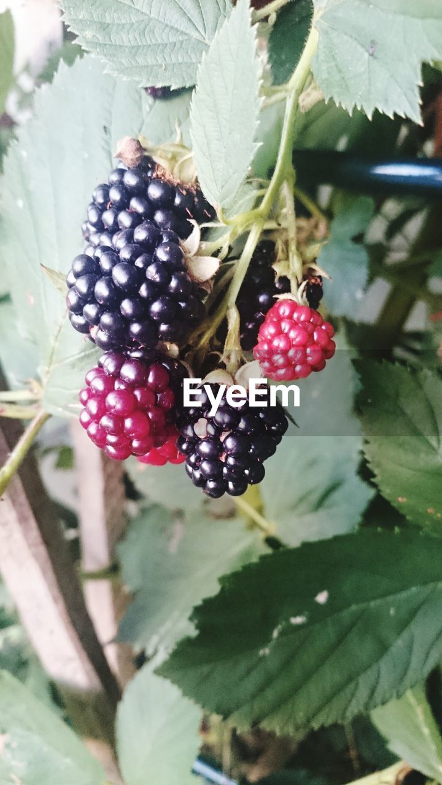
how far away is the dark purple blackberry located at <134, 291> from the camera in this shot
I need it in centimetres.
11.9 cm

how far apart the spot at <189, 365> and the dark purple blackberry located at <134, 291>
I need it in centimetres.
1.8 cm

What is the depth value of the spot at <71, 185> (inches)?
6.7 in

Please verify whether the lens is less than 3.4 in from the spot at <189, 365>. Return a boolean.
false

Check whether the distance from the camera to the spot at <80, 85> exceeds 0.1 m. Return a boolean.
true

